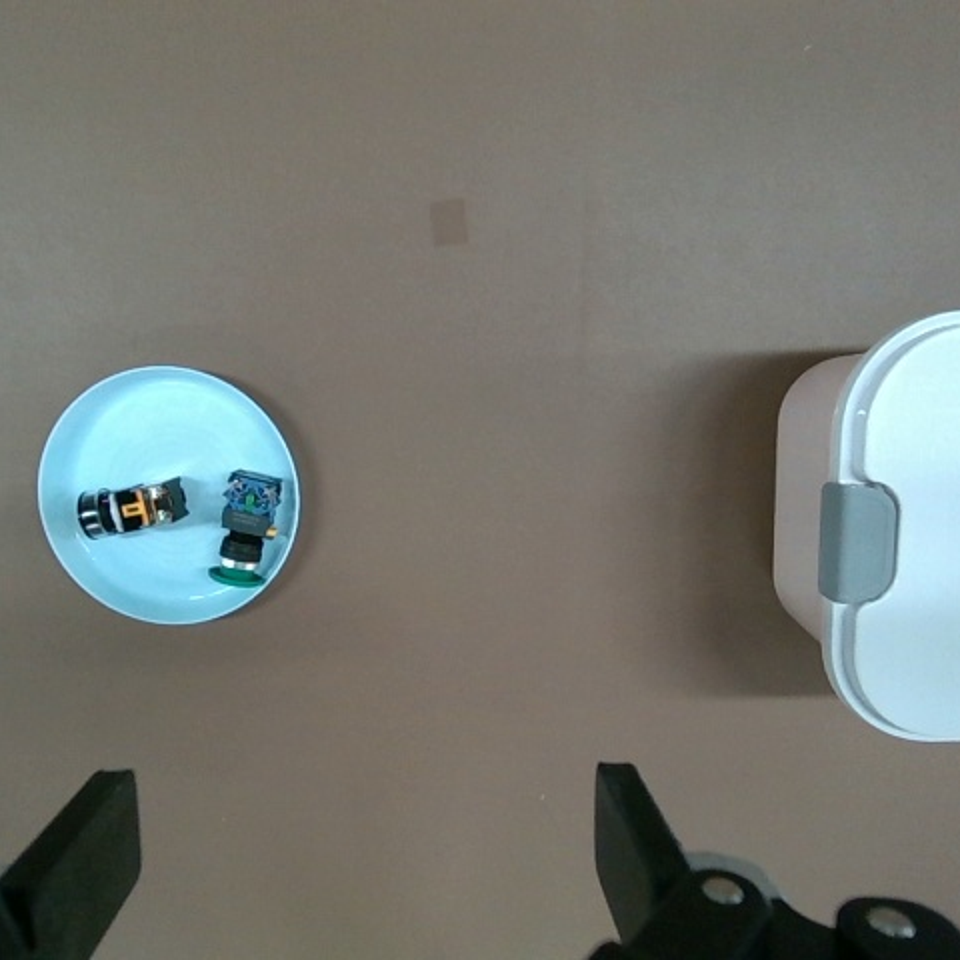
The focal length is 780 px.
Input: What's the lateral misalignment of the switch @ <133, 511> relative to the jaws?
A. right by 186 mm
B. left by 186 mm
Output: B
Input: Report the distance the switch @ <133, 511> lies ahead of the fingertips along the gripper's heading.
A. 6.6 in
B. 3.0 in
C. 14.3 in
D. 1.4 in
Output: C
